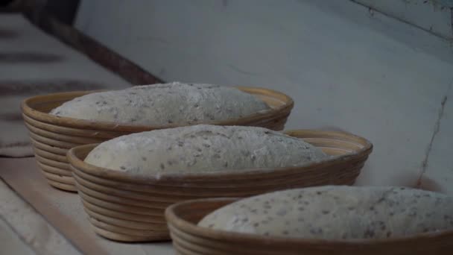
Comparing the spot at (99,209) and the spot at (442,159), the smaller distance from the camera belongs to the spot at (99,209).
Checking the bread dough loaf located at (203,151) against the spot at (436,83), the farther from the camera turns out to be the spot at (436,83).
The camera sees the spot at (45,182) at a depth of 1.3 m.
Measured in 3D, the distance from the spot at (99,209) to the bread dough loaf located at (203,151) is 0.1 m.
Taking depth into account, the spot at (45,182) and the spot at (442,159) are 0.4 m apart.
